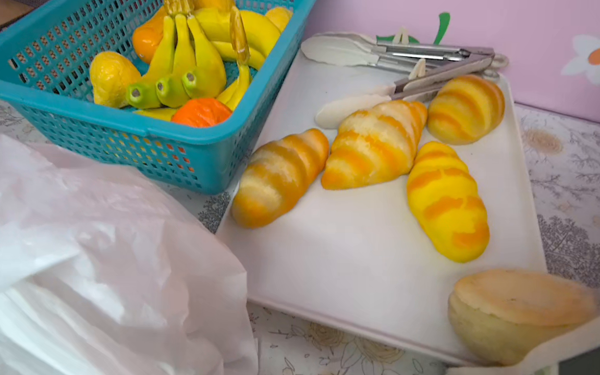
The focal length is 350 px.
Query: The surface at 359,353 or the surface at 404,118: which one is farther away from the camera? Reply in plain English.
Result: The surface at 404,118 is the more distant one.
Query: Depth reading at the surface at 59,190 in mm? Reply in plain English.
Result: Its depth is about 121 mm.
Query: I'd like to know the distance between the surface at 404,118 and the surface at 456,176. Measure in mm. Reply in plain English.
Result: Roughly 76 mm in a straight line.
